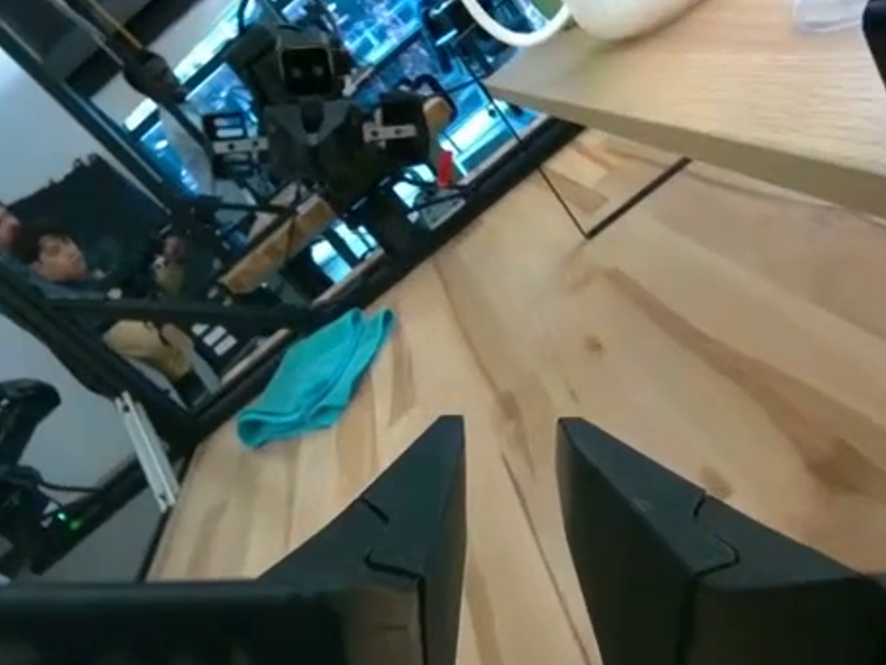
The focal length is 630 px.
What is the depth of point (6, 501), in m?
0.770
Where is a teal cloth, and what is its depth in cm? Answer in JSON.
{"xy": [299, 406], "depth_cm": 60.5}
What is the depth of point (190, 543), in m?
0.572
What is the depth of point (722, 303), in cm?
34.6
